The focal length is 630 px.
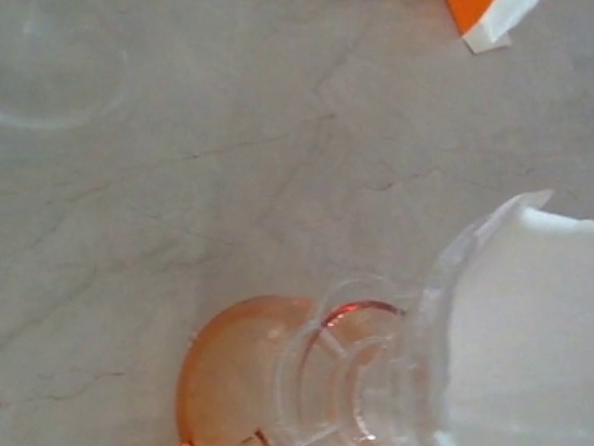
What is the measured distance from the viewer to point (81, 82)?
30.1cm

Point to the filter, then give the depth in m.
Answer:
[557, 363], 0.187 m

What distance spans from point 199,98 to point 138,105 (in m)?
0.034

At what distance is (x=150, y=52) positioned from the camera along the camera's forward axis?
326 millimetres

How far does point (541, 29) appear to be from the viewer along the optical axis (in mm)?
527

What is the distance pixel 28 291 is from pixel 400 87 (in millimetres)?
265

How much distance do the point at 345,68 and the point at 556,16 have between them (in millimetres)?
250

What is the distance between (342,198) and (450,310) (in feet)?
0.726

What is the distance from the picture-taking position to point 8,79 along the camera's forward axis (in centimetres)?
28.3

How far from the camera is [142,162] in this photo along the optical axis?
0.306 meters

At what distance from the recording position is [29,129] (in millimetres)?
282

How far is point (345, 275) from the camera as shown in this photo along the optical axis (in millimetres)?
352

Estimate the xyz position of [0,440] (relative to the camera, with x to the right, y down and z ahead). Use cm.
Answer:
(-11.7, 8.5, 23.8)

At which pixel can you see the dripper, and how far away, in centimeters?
[349,417], 21.8 centimeters

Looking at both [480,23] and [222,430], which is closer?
[222,430]

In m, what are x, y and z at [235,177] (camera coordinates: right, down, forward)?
(-0.032, -0.023, 0.331)

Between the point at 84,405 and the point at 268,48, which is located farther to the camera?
the point at 268,48

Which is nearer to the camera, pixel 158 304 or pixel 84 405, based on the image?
pixel 84 405

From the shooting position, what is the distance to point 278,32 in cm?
37.5
